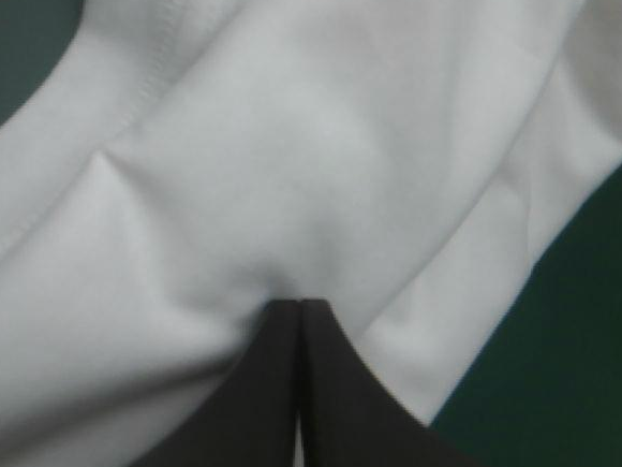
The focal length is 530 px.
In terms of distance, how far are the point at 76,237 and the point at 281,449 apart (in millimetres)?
57

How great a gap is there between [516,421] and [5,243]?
0.142m

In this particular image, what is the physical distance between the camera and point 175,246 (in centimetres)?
10.9

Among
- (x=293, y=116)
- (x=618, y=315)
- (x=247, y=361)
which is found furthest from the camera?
(x=618, y=315)

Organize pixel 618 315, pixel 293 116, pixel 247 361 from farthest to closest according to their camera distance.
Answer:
1. pixel 618 315
2. pixel 293 116
3. pixel 247 361

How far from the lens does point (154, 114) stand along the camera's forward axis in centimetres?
10.8

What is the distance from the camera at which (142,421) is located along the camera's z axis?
0.109 meters

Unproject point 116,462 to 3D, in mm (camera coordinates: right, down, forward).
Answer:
(-38, 45, 108)

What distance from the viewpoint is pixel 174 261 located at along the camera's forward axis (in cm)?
10.8

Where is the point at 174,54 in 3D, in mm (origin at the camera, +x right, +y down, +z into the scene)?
(-29, -38, 110)

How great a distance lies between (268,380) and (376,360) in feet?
0.212

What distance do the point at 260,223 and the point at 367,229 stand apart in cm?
2.9

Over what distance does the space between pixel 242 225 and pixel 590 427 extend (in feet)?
0.429

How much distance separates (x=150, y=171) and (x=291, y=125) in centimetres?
3.4

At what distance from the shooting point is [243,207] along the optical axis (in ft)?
0.378

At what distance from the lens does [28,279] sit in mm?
96

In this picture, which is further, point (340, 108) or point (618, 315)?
point (618, 315)

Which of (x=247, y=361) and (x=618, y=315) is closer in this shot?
(x=247, y=361)

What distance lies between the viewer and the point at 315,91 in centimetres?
12.5

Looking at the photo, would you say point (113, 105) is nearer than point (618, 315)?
Yes

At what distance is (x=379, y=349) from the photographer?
144mm

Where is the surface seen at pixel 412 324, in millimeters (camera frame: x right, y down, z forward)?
(28, 25, 149)

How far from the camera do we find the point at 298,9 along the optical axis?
12.2cm
